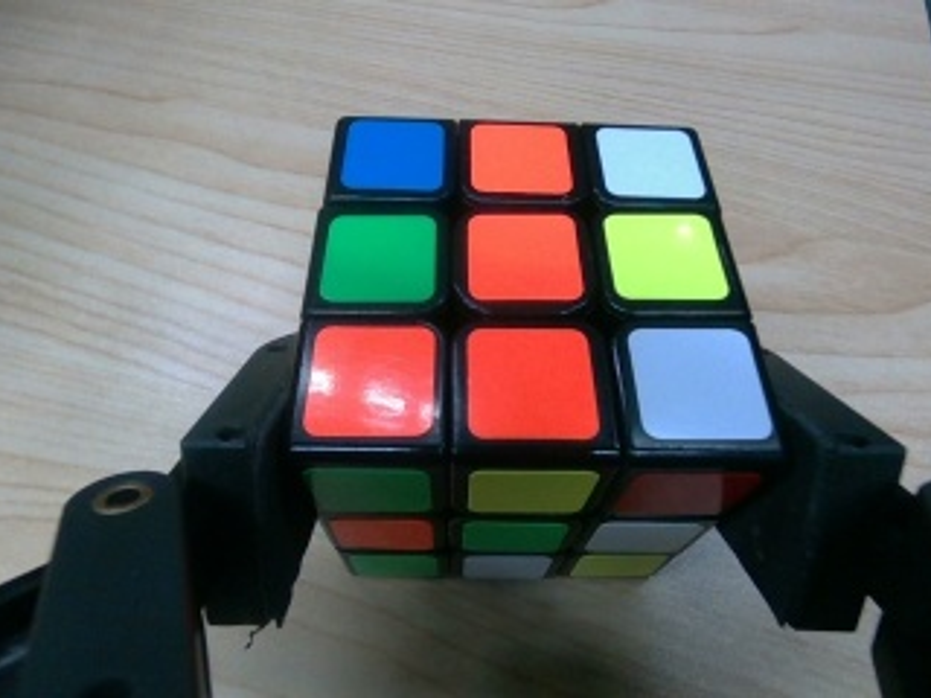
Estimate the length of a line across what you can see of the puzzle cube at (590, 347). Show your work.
Real span ≈ 5.0 cm
Edge pixels: (301, 347), (757, 347)
Apparent span = 757 − 301 = 456 px
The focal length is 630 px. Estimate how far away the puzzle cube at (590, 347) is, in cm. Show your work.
Distance from the camera = focal length × real span ÷ apparent span = 630 × 5.0 ÷ 456 = 6.9 cm
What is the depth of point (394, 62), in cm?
19.9
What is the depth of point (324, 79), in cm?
19.5
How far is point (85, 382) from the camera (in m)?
0.14
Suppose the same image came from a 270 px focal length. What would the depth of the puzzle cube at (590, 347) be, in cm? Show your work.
Distance from the camera = focal length × real span ÷ apparent span = 270 × 5.0 ÷ 456 = 3.0 cm
